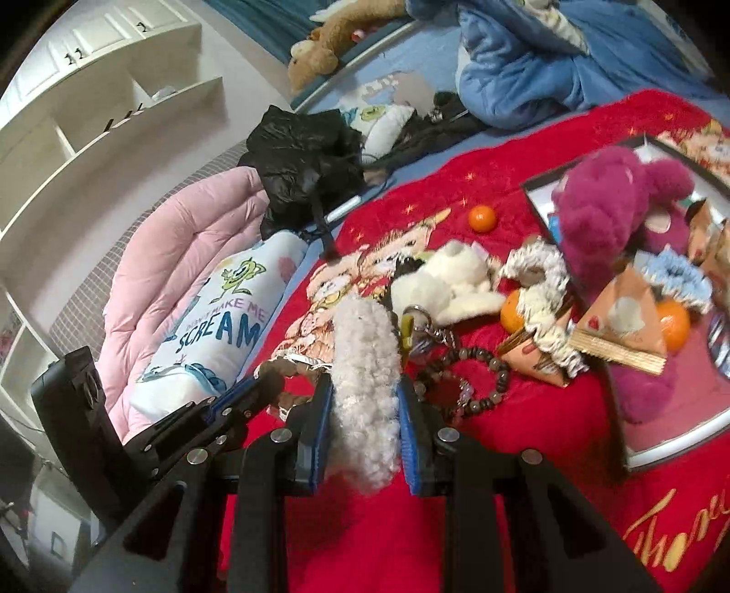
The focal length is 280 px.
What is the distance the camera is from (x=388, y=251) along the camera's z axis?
1.468 ft

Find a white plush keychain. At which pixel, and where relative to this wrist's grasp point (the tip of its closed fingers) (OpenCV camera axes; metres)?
(447, 278), offset (0.073, -0.063, 0.110)

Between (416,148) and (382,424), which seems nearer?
(382,424)

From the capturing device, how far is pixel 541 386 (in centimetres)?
15.9

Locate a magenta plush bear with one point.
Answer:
(607, 219)

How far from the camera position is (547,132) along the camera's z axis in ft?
1.215

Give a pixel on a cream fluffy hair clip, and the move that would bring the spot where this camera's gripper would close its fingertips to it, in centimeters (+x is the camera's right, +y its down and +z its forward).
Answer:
(365, 365), offset (0.0, -1.4, -1.6)

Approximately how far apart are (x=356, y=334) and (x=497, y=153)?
0.513m

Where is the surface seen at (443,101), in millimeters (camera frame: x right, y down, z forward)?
(315, -819, 851)

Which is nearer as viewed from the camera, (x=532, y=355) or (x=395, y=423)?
(x=395, y=423)

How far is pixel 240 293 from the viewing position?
58.5 cm

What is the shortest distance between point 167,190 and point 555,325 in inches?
60.99

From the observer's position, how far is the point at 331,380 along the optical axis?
0.361ft

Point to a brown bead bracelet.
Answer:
(479,379)

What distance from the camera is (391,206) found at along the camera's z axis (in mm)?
569

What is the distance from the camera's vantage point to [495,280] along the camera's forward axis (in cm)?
25.6

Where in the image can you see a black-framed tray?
(538,196)

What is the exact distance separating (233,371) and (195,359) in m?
0.079

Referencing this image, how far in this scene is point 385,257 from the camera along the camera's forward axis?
0.438m

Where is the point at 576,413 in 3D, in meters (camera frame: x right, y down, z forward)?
(0.133, 0.065, 0.130)

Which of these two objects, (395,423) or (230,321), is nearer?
(395,423)

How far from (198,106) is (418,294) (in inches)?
71.85
